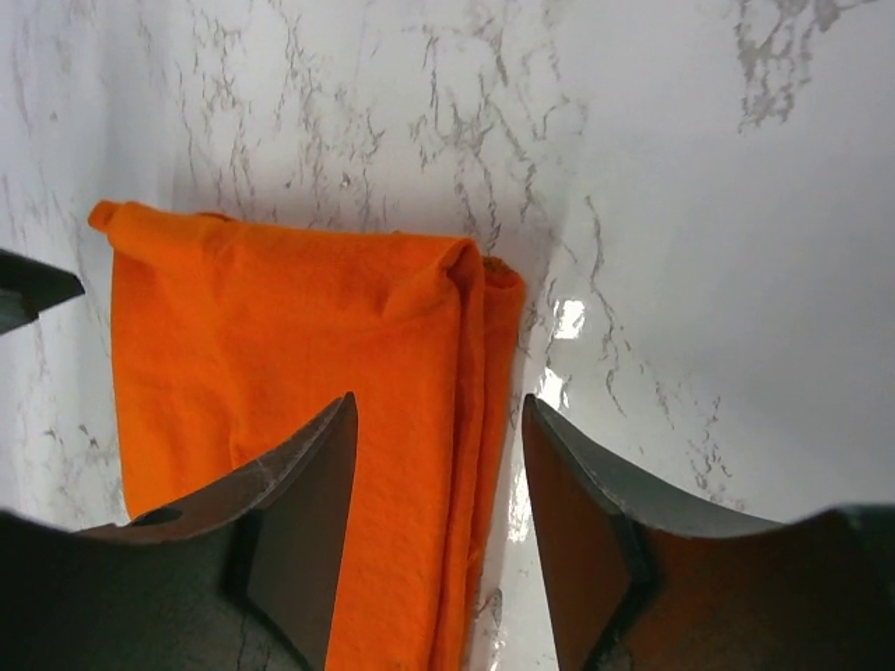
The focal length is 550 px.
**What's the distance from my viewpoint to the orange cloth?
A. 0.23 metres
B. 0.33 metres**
A

